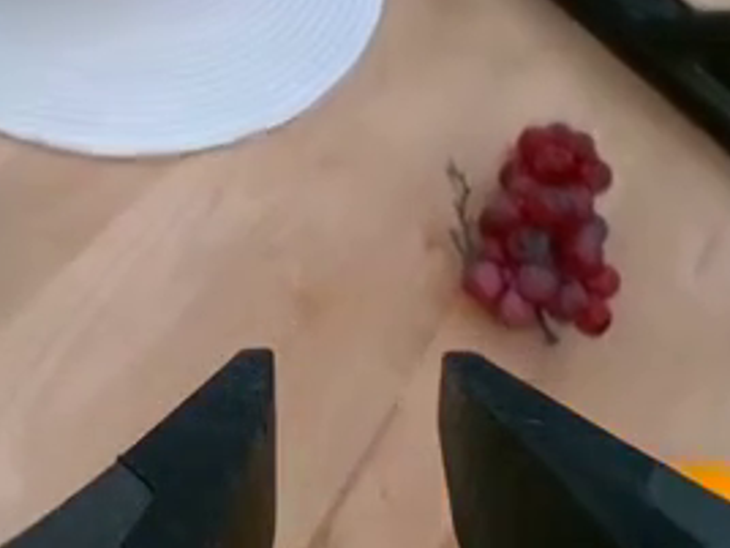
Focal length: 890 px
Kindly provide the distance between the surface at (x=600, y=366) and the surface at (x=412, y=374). 11.0 centimetres
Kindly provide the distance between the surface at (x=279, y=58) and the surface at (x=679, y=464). 27.5 centimetres
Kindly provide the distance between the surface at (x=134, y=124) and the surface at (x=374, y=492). 18.5 centimetres
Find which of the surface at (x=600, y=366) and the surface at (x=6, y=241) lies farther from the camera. the surface at (x=600, y=366)
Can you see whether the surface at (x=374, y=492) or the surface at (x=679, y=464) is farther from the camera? the surface at (x=679, y=464)
